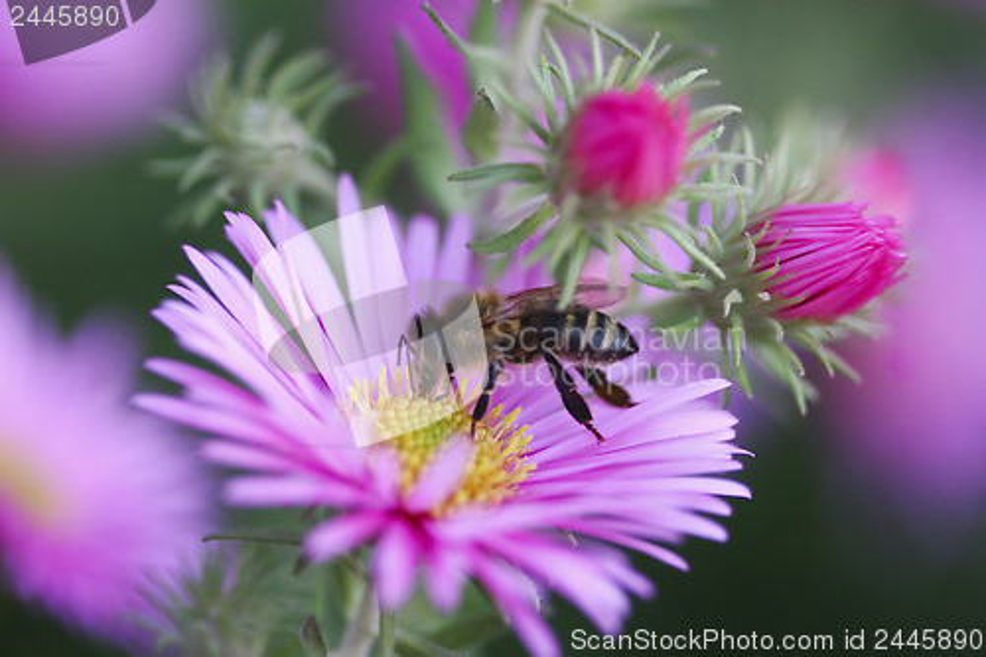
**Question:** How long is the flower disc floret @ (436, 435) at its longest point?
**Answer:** Roughly 1.1 cm at its longest.

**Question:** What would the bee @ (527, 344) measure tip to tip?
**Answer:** Somewhere around 1.3 cm.

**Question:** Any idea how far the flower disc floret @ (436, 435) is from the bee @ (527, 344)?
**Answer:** approx 0.7 cm

